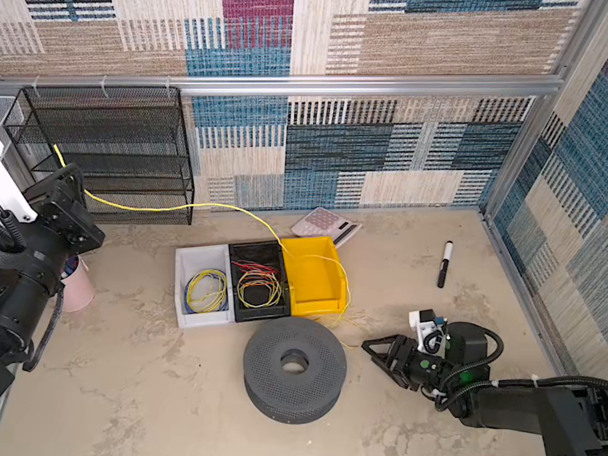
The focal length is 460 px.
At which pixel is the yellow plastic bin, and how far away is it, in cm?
(310, 289), 106.7 cm
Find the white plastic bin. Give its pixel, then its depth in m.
(203, 286), 1.057 m
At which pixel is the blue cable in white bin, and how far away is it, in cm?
(206, 292), 101.0 cm
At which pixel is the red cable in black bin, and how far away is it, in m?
(258, 268), 1.008 m
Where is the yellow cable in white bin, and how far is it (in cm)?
(207, 292), 101.0 cm
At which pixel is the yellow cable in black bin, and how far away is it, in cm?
(275, 289), 103.3 cm
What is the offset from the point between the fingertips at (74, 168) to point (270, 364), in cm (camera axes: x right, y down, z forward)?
22.4, 29.8, 39.4
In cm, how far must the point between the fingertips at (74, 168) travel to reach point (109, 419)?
56.9
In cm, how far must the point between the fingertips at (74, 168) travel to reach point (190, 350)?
57.0
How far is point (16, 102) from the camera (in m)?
0.918
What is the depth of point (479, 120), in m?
1.082
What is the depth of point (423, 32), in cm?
91.6
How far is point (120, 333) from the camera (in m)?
1.002
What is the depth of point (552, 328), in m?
1.037
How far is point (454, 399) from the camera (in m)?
0.701
